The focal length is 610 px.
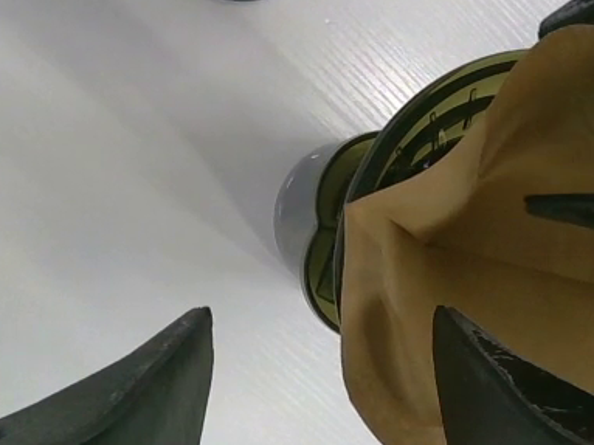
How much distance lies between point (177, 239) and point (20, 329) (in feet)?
0.311

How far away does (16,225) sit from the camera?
1.063ft

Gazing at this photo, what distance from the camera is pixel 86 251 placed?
33.0 centimetres

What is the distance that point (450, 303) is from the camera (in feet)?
0.541

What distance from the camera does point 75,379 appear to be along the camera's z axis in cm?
33.2

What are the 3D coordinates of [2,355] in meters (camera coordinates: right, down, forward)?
(-0.156, 0.071, 0.326)

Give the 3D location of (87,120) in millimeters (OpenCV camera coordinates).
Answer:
(-110, -54, 326)

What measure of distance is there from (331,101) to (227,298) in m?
0.125

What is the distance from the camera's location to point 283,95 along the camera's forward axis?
0.341m

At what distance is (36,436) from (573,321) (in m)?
0.136

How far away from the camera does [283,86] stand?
1.117 ft

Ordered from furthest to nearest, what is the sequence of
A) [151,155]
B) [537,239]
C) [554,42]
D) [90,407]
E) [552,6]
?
[552,6] > [151,155] > [537,239] > [554,42] > [90,407]

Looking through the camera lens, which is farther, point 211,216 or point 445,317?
point 211,216

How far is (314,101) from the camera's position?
343 mm

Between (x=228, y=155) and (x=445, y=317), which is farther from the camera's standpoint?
(x=228, y=155)

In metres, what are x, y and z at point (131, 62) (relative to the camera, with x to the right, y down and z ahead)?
(-0.087, -0.084, 0.328)

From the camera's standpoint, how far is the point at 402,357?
0.132m

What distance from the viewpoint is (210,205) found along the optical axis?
1.110ft

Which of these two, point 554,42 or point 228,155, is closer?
point 554,42

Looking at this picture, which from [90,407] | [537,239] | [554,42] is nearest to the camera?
[90,407]

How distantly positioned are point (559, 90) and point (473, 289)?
0.058m

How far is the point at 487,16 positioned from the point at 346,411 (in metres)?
0.249

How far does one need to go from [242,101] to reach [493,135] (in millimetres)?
210
